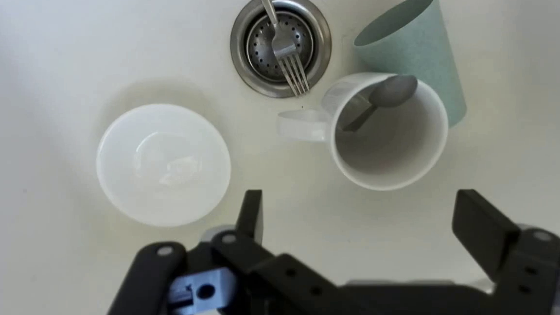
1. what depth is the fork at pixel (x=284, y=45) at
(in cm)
41.7
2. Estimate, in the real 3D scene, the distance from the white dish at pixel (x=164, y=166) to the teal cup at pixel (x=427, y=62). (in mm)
301
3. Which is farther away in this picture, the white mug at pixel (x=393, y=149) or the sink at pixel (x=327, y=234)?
sink
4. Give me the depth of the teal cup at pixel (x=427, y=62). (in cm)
32.0
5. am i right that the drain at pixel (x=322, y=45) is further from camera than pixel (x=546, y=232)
yes
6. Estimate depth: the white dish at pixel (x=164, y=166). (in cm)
41.9
